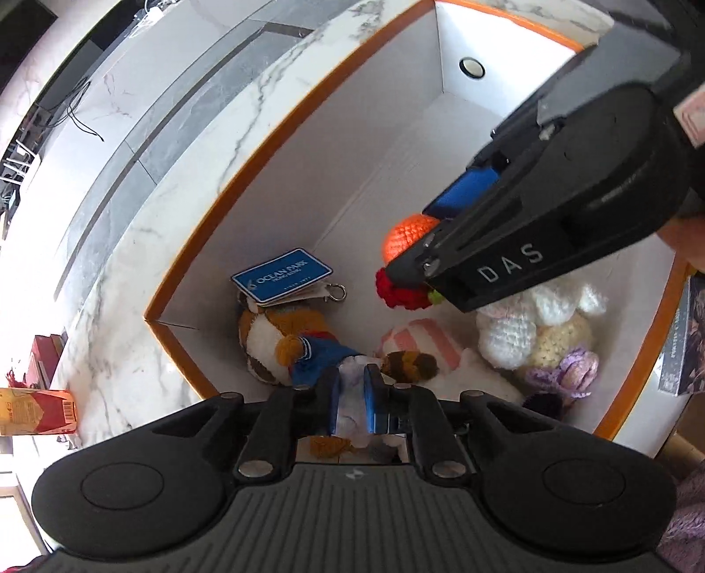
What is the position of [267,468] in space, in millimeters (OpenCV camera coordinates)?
(-17, 35, 58)

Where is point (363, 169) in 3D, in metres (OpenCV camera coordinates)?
(0.009, -0.102, 0.254)

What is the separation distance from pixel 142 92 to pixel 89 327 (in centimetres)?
127.8

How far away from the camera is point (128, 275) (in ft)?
1.060

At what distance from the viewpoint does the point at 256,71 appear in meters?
0.940

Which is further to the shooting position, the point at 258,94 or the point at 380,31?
the point at 258,94

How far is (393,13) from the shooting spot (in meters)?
0.309

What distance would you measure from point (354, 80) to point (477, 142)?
0.400 feet

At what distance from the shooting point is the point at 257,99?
1.072 feet

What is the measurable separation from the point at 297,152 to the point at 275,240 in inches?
2.50

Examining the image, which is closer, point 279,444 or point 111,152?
point 279,444

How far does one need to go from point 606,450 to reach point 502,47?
0.804ft

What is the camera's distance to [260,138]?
308mm

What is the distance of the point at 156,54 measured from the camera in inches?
36.33

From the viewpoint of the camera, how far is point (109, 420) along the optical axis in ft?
0.962

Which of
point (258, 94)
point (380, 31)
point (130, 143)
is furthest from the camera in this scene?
point (130, 143)

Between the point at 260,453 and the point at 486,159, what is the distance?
145 mm

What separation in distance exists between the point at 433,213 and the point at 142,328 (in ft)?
1.018

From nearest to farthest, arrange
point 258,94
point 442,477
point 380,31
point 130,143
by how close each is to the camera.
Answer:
point 442,477
point 380,31
point 258,94
point 130,143

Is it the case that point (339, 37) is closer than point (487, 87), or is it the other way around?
point (487, 87)

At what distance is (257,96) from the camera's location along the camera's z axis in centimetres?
32.8

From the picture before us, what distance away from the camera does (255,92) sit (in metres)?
0.332

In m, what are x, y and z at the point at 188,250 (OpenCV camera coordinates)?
(-0.091, -0.024, 0.166)
